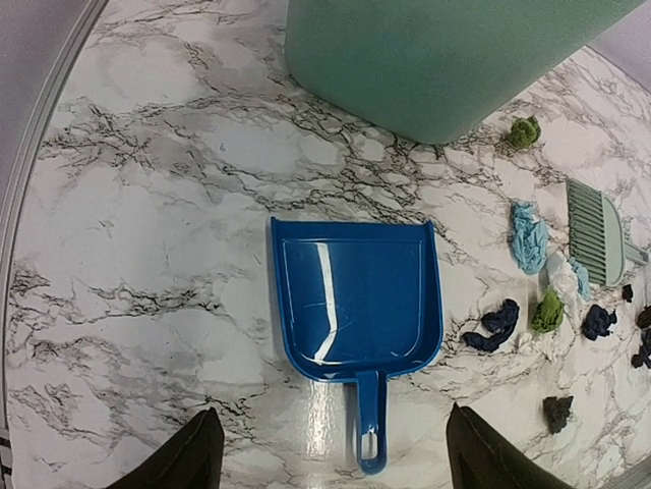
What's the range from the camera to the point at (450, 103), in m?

Roughly 0.216 meters

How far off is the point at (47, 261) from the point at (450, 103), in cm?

Roughly 32.4 centimeters

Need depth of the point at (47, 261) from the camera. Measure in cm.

Roughly 20.3 centimeters

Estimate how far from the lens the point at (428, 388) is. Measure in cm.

Roughly 24.9 centimeters

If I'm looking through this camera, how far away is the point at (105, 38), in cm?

Roughly 24.5 centimeters

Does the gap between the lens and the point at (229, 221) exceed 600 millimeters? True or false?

False

